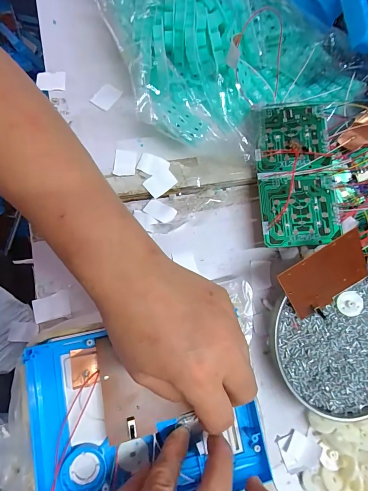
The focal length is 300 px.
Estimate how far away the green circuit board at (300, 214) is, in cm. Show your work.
Edges: (260, 211), (338, 211)
Real size: about 7.5 cm
Size in pixels = 338 - 260 = 78 px
Distance = focal length * real size / size in pixels = 300 * 7.5 / 78 = 28.8 cm
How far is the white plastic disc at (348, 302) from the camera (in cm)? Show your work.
Edges: (336, 303), (363, 303)
Real size: about 2.7 cm
Size in pixels = 363 - 336 = 27 px
Distance = focal length * real size / size in pixels = 300 * 2.7 / 27 = 30.0 cm
